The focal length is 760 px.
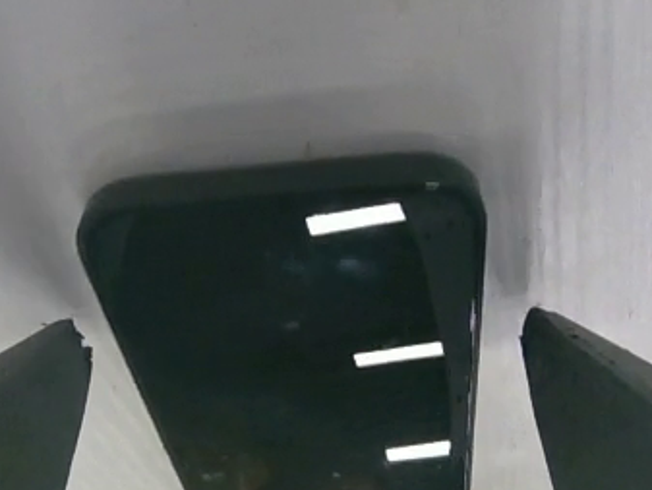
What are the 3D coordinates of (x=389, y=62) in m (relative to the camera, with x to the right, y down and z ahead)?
(0.010, -0.029, 0.122)

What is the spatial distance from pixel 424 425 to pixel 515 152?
0.225 ft

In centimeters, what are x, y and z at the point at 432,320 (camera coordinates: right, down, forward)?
(2.1, 1.5, 15.0)

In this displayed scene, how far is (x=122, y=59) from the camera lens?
120mm

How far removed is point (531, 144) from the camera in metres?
0.134

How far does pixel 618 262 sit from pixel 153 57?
0.324ft

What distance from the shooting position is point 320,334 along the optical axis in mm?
152

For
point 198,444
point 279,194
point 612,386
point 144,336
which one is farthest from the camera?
point 198,444

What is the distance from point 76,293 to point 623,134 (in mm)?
110

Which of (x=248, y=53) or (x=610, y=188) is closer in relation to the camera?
(x=248, y=53)

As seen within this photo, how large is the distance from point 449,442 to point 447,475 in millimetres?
14

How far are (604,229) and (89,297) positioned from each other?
0.104m

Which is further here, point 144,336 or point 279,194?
point 144,336

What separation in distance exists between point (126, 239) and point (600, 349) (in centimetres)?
8.3

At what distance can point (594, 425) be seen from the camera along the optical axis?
11.4 centimetres

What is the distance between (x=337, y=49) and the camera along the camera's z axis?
12.0 cm

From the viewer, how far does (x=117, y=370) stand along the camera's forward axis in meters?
0.171

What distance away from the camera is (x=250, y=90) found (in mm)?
125

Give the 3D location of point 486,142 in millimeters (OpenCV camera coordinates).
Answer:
(28, -18, 133)

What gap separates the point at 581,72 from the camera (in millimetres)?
124

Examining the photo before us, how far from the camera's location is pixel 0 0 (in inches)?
4.45

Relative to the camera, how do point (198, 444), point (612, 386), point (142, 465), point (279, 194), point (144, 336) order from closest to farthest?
point (612, 386)
point (279, 194)
point (144, 336)
point (198, 444)
point (142, 465)

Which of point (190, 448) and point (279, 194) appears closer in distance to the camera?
point (279, 194)
